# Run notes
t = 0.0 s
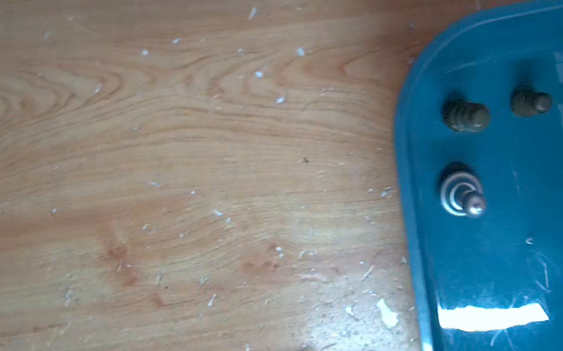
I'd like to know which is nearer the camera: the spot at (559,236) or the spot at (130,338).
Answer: That's the spot at (559,236).
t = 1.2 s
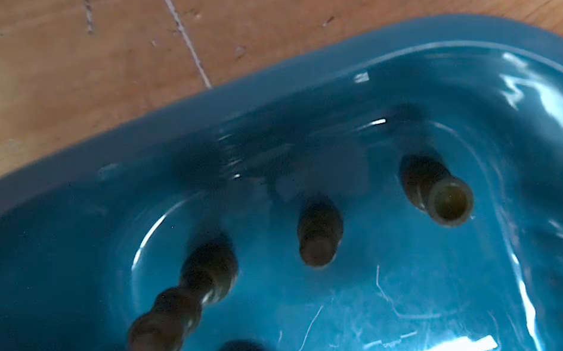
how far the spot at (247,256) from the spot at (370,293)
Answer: About 4.5 cm, straight-line.
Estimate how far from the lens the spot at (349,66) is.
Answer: I'd say 7.1 cm.
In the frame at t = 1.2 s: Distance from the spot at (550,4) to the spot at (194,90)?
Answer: Around 12.3 cm, point to point.
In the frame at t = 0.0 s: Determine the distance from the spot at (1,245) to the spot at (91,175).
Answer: My estimate is 6.9 cm.
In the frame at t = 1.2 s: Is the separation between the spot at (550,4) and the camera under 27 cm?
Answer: Yes.
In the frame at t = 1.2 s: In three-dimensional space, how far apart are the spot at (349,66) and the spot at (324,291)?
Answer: Estimated: 9.2 cm.
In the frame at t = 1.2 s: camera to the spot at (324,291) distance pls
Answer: Approximately 14.3 cm.
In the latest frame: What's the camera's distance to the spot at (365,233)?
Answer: Roughly 13.8 cm.
